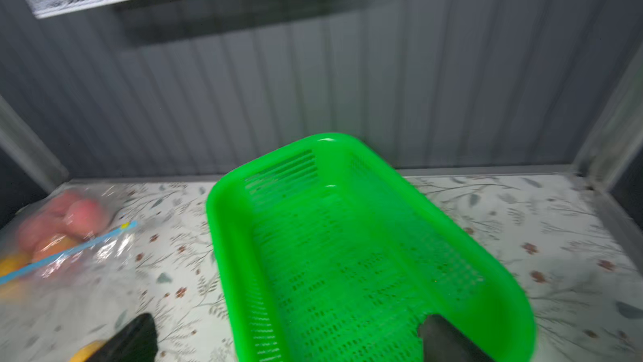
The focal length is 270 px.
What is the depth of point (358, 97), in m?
0.469
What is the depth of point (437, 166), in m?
0.528
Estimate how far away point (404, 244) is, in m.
0.388
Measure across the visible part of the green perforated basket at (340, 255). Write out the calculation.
Actual size ≈ 26.7 cm
Opposite edges: (228, 310), (486, 252)
Size in pixels = √((486 − 228)² + (310 − 252)²) = 264 px
